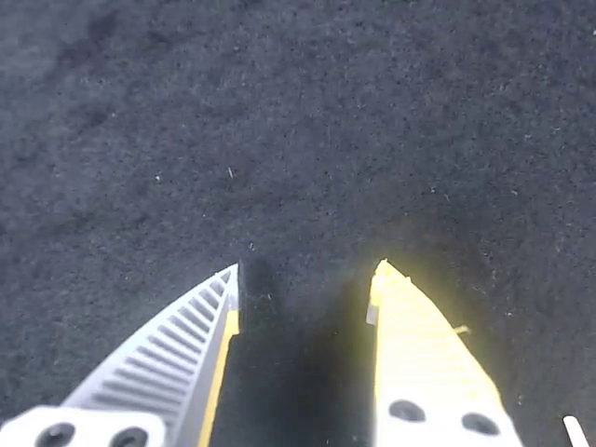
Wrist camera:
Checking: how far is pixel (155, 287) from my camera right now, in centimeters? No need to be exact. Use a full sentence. From where the picture was taken, pixel (155, 287) is about 13cm away.
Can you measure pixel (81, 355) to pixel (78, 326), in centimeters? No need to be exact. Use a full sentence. The actual distance between pixel (81, 355) and pixel (78, 326) is close to 1cm.
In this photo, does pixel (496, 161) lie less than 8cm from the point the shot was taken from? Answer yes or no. No.
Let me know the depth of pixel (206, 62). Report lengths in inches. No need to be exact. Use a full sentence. Pixel (206, 62) lies at roughly 5in from the camera.
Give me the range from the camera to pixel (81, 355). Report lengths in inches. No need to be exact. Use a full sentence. In this image, the depth of pixel (81, 355) is roughly 5in.
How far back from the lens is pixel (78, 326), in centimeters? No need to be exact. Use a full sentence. The distance between the lens and pixel (78, 326) is 13cm.
